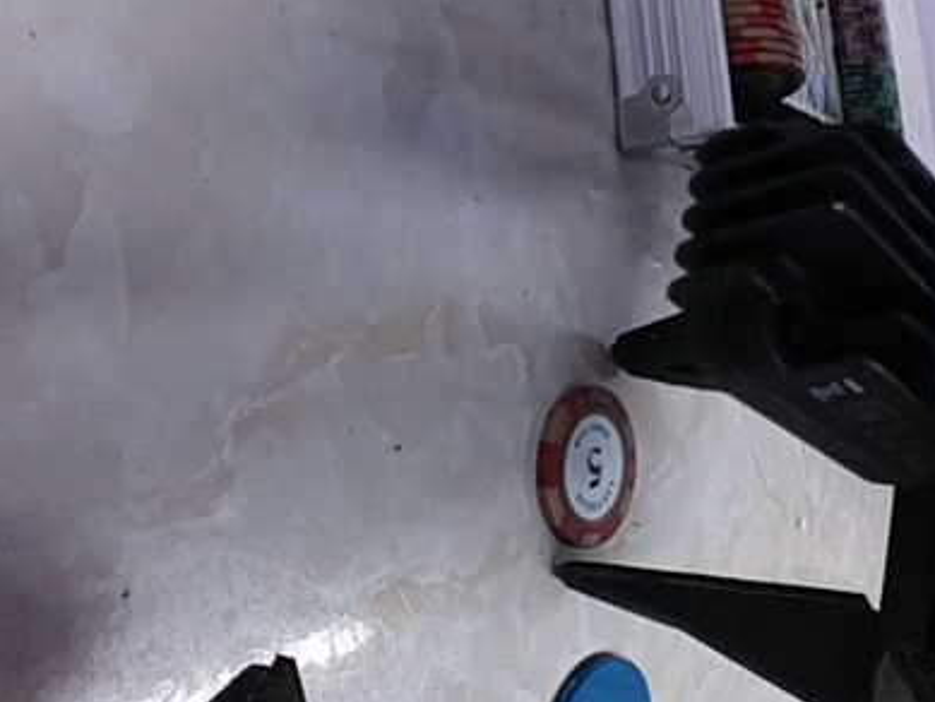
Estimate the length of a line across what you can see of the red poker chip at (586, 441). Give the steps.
Actual span: about 3.9 cm
Endpoints: (586, 385), (586, 546)
Span in the image = 546 - 385 = 161 px
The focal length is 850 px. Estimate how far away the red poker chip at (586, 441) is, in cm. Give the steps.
Distance from the camera = focal length * actual span / span in the image = 850 * 3.9 / 161 = 20.6 cm
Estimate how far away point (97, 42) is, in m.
0.107
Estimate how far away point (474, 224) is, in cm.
17.6
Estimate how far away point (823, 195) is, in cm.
8.8
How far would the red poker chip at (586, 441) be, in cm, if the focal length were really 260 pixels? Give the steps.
Distance from the camera = focal length * actual span / span in the image = 260 * 3.9 / 161 = 6.3 cm
